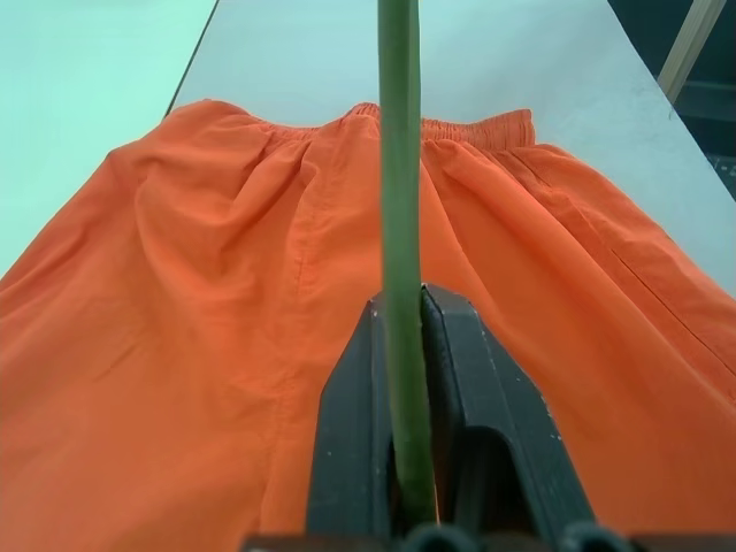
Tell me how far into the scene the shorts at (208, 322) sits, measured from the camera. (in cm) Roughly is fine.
Estimated at 22 cm.
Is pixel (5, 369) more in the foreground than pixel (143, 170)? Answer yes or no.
Yes
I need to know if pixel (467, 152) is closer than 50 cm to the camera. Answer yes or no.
Yes
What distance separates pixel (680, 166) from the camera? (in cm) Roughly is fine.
Around 30 cm.
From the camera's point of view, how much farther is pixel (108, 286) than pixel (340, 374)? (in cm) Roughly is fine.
Around 18 cm, I think.
